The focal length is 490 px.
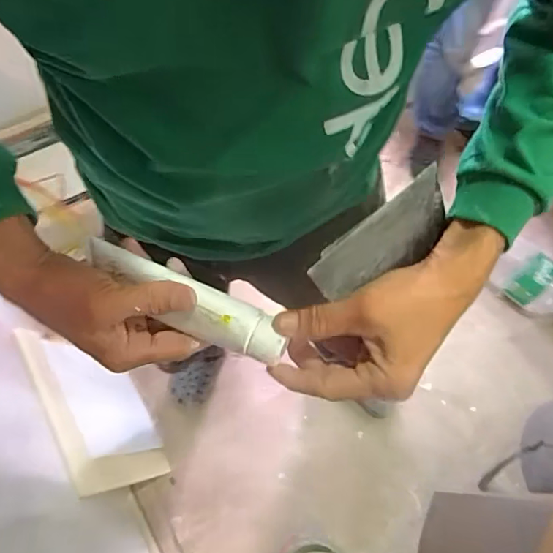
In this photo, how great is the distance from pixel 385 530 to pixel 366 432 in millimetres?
229

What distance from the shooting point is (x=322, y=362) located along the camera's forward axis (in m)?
0.347

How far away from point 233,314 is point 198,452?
1.005m

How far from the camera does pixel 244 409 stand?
128.1 cm

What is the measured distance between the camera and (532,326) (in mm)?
1381

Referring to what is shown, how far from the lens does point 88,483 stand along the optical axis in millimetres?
878

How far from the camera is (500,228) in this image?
1.043 feet

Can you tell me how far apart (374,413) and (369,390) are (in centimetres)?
102.0

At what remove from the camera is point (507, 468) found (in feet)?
4.007

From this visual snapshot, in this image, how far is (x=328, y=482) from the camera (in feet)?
4.038

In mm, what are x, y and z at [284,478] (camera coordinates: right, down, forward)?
(19, 511, 1237)

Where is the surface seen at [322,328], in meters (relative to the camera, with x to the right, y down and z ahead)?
(0.029, 0.033, 0.313)

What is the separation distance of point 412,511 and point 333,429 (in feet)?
0.874

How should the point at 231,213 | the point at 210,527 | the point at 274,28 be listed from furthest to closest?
the point at 210,527 > the point at 231,213 > the point at 274,28

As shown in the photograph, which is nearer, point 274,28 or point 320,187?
point 274,28

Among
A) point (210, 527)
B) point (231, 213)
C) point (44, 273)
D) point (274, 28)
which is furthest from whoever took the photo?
point (210, 527)

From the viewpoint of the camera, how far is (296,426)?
4.178ft

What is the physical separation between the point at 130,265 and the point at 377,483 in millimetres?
1082

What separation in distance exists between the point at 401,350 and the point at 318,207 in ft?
0.591

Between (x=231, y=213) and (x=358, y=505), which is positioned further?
(x=358, y=505)

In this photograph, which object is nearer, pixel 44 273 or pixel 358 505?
pixel 44 273

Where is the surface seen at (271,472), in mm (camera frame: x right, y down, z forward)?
(-14, 499, 1242)

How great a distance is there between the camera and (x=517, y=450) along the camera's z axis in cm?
123.7
